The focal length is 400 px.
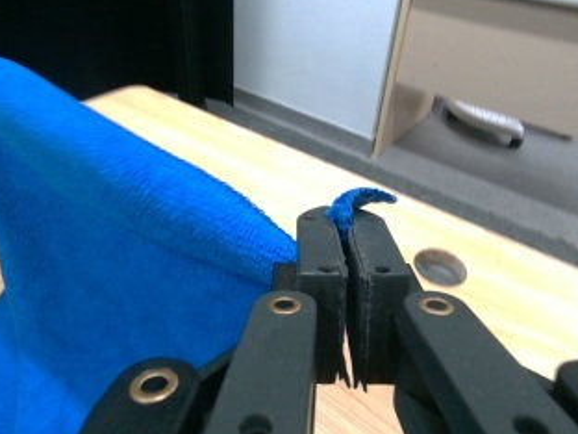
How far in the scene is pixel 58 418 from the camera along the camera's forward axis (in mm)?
240

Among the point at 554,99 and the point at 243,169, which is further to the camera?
the point at 554,99

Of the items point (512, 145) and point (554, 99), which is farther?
point (512, 145)

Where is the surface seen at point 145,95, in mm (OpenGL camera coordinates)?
(-224, 190, -635)

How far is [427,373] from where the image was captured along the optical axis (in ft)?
0.200

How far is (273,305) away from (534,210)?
160.2cm

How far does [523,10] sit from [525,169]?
0.702m

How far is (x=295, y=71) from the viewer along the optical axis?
1.701 m

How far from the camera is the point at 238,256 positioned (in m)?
0.108

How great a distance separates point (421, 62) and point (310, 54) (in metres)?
0.458

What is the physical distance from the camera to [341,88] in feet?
5.239

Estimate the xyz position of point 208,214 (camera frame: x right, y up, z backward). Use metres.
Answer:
(-0.023, 0.001, -0.117)

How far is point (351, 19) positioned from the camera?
4.714 feet

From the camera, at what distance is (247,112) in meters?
1.913

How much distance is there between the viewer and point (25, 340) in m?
0.259

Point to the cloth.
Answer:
(99, 262)

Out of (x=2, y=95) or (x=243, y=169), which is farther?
(x=243, y=169)

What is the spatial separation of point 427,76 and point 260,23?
752mm
